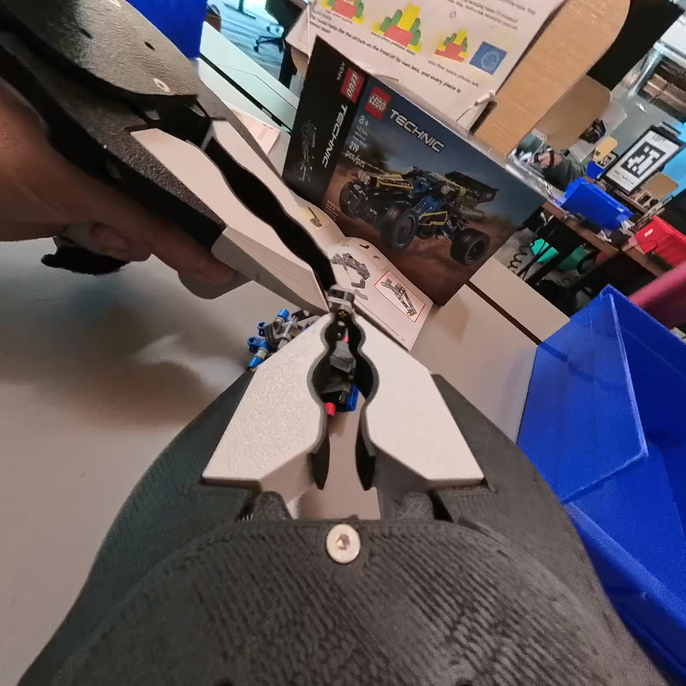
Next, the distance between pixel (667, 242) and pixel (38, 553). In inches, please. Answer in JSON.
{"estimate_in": 72.0}
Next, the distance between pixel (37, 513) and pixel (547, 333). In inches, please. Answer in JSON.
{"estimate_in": 21.4}
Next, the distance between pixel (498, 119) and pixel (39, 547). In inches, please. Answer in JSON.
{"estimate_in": 19.3}
